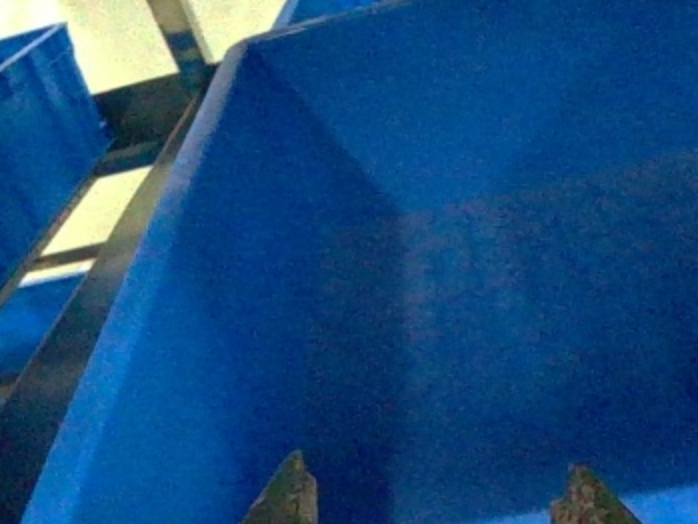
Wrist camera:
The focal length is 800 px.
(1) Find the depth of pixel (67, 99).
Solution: 99.6 cm.
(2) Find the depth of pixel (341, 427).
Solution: 48.7 cm.
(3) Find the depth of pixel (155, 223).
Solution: 37.4 cm.
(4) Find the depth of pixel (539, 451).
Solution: 43.2 cm.
